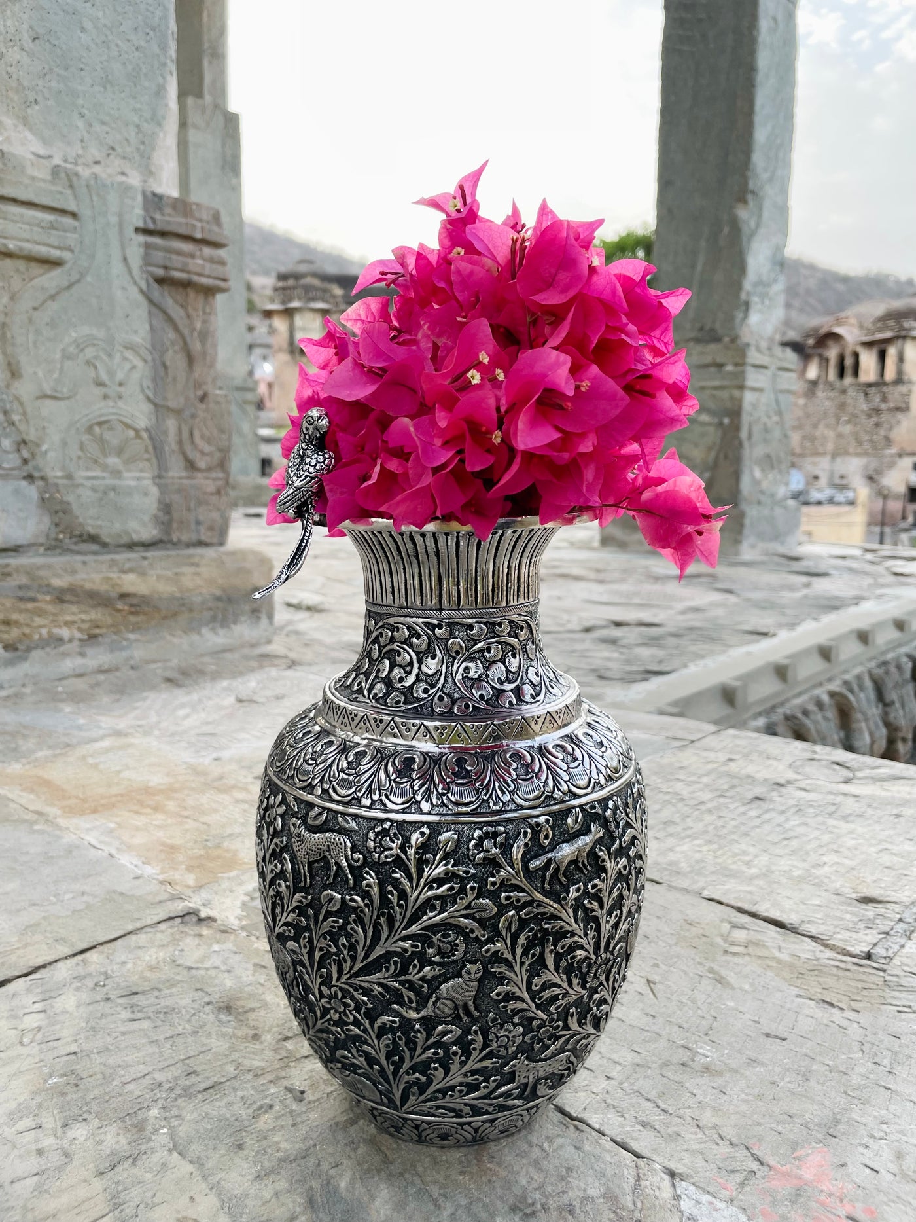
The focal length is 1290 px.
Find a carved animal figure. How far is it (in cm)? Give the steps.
Pixel: (303, 490)
Endpoints: (271, 593), (320, 407)
Apparent size = √((320 - 271)² + (593 - 407)²) = 192 px
True size ≈ 8.9 cm
Distance = focal length · true size / apparent size = 1290 · 8.9 / 192 = 59.8 cm
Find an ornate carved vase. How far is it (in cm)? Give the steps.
Pixel: (452, 847)
Endpoints: (452, 529), (452, 1140)
Apparent size = 1140 - 529 = 611 px
True size ≈ 27.8 cm
Distance = focal length · true size / apparent size = 1290 · 27.8 / 611 = 58.7 cm
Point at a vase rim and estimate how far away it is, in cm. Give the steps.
Pixel: (462, 528)
Endpoints: (339, 528), (591, 518)
Apparent size = √((591 - 339)² + (528 - 518)²) = 252 px
True size ≈ 11.4 cm
Distance = focal length · true size / apparent size = 1290 · 11.4 / 252 = 58.4 cm
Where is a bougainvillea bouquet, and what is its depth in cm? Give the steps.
Pixel: (506, 386)
Endpoints: (304, 346), (686, 423)
Apparent size = √((686 - 304)² + (423 - 346)²) = 390 px
True size ≈ 17.0 cm
Distance = focal length · true size / apparent size = 1290 · 17.0 / 390 = 56.2 cm
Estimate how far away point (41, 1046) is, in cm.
68.7
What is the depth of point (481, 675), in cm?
59.6
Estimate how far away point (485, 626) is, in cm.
60.1
